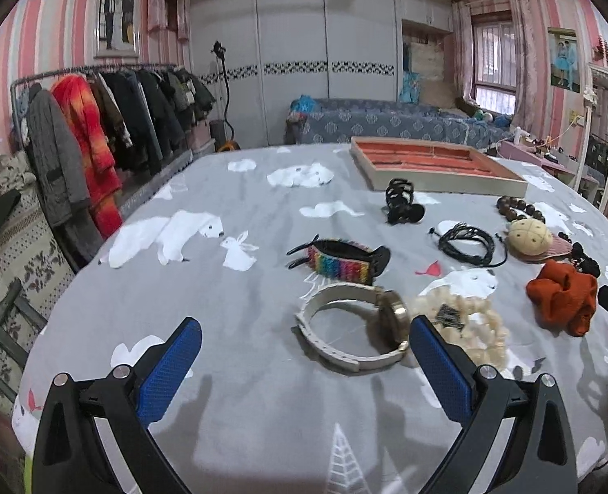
Q1. Could you estimate how much farther the spot at 511,271 is from the camera than the spot at 391,318, in millimeters? Digits only.
A1. 55

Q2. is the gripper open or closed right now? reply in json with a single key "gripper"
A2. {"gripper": "open"}

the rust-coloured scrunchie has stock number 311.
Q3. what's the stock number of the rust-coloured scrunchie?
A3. the scrunchie's stock number is 311.

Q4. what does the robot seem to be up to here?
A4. it looks like it's about to pick up one of the small accessories laid out on the table.

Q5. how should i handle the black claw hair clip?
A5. grip it gently around the body so you don't snap its teeth or spring it open.

Q6. Could you estimate how far the spot at 447,316 is from the camera, in millimeters? Digits only.
A6. 149

